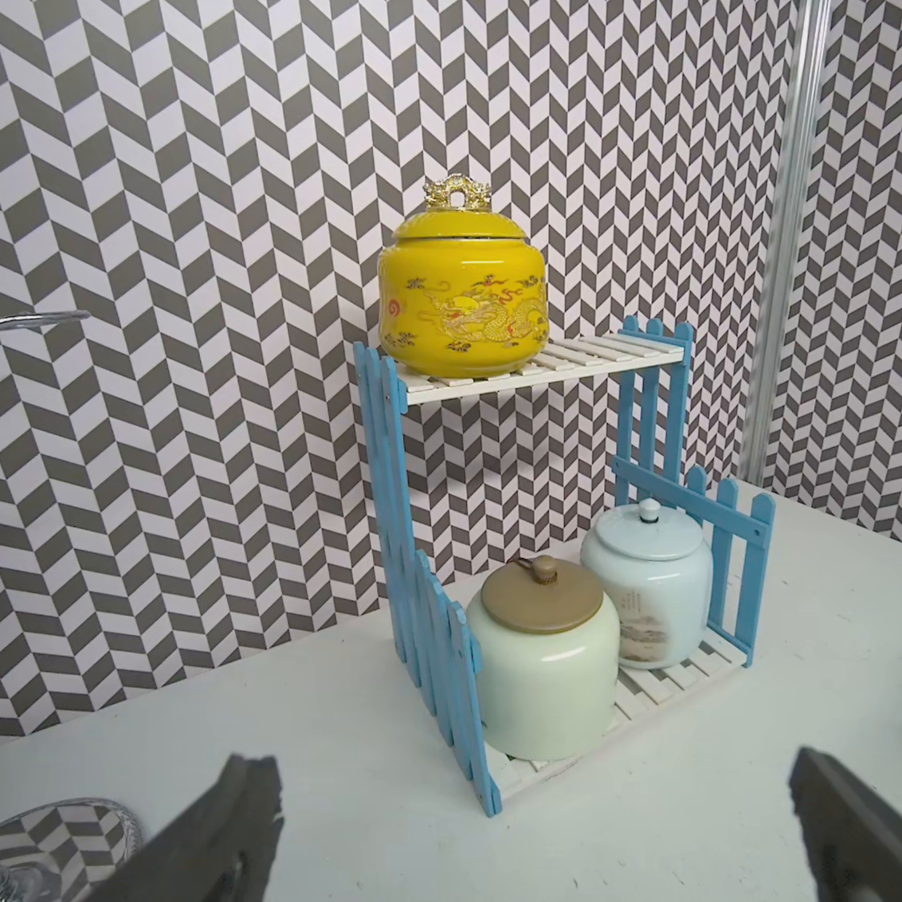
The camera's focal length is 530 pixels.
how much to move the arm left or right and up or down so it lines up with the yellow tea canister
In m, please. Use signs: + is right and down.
(-0.030, -0.012)
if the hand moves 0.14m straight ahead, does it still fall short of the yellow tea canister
yep
